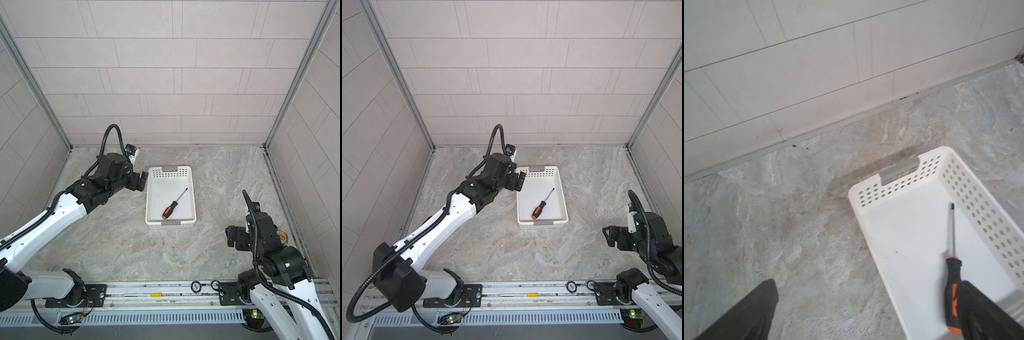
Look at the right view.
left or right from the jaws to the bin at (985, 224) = Right
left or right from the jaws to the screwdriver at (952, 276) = Right
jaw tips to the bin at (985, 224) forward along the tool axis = 19.5 cm
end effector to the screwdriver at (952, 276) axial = 14.6 cm
